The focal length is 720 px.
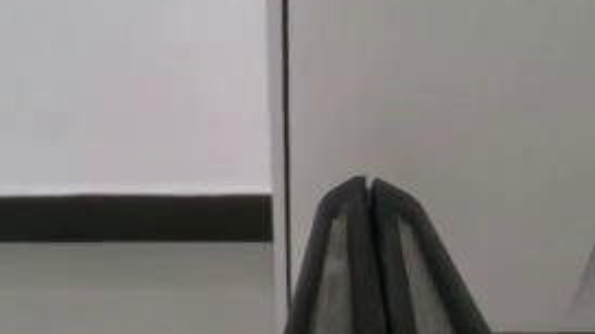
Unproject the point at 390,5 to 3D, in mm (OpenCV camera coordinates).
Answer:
(59, -103, 466)

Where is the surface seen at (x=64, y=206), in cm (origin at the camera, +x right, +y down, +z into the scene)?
(-29.4, 5.1, 89.2)

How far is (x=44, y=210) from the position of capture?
89.3 centimetres

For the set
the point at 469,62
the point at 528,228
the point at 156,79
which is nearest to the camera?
the point at 469,62

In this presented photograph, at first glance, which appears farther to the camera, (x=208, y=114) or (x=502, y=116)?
(x=208, y=114)

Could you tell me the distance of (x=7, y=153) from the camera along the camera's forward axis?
863 millimetres

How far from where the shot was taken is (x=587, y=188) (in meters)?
0.56

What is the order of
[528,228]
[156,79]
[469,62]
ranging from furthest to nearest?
1. [156,79]
2. [528,228]
3. [469,62]

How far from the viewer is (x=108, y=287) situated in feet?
2.85

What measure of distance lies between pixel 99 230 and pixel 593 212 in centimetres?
60.4

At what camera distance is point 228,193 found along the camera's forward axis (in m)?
0.89

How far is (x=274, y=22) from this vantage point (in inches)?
18.38

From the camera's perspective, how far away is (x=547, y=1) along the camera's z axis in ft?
1.53

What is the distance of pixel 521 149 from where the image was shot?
535 millimetres

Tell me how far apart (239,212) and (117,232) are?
0.16 meters

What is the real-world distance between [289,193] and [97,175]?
1.363ft

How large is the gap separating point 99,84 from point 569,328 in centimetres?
56.3

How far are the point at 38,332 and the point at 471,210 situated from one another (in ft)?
1.75

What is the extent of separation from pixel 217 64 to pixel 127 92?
110 mm

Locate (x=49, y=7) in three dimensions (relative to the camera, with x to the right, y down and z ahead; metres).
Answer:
(-0.262, -0.167, 0.765)

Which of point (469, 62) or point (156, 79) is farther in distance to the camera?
point (156, 79)

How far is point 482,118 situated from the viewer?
51.9 centimetres

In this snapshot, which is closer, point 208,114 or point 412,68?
point 412,68
